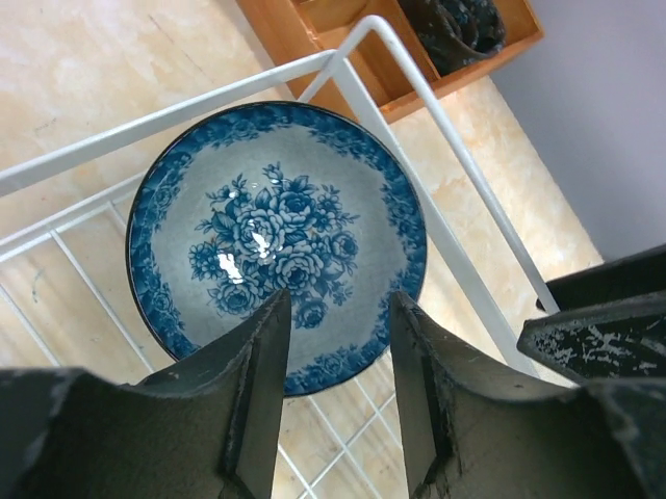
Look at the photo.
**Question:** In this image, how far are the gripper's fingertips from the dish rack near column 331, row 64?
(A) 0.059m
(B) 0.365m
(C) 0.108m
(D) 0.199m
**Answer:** C

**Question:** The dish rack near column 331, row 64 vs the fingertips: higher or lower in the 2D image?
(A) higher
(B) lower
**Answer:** A

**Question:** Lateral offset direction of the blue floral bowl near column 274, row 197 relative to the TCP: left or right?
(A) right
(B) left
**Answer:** B

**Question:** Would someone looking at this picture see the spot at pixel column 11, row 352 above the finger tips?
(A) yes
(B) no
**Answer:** B

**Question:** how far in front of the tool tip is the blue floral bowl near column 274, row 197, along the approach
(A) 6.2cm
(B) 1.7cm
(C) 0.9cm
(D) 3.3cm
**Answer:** A

